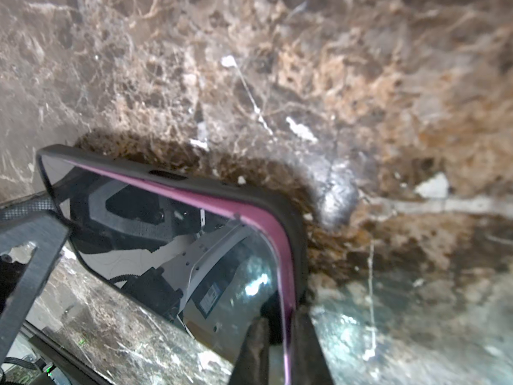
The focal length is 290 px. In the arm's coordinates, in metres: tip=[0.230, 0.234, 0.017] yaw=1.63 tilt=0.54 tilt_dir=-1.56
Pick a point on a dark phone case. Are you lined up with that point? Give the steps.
Dark phone case: at (299, 248)
Where the gripper would land: (278, 328)
Error right in the picture ≈ 0.003 m
Error up in the picture ≈ 0.027 m
Picture right, in the arm's axes = (cos(yaw), sin(yaw)) = (cos(1.63), sin(1.63)) = (-0.059, 0.998)
Picture up, in the arm's axes = (-sin(yaw), cos(yaw)) = (-0.998, -0.059)
Move = error right · picture right + error up · picture up = 0.003 · (-0.059, 0.998) + 0.027 · (-0.998, -0.059) = (-0.027, 0.001) m
Target = tip + move = (0.230, 0.234) + (-0.027, 0.001) = (0.203, 0.235) m
Length of the move = √((-0.027)² + 0.001²) = 0.027 m
Lined up (within 0.02 m)? 0.027 ≥ 0.02, so no
